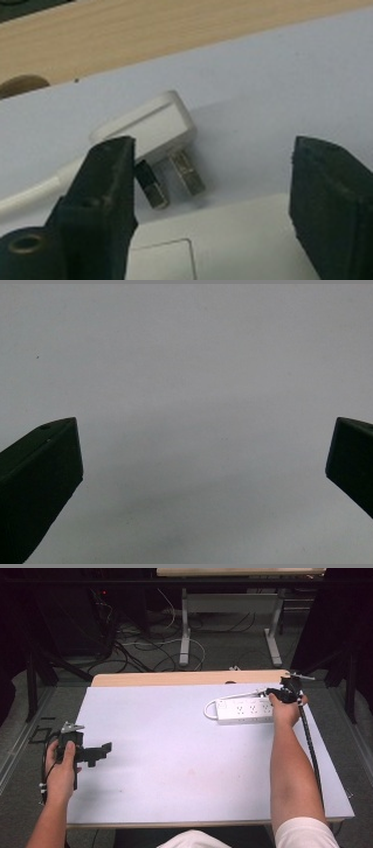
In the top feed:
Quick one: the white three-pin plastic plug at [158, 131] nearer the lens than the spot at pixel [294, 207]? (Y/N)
N
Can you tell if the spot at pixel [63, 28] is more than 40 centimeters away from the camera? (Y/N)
N
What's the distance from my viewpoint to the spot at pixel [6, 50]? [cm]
Approx. 28.4 centimeters
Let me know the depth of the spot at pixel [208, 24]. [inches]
Approx. 9.8 inches
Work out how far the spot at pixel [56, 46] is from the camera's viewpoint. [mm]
Approx. 274 millimeters
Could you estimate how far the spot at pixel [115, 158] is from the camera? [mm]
Approx. 89 millimeters
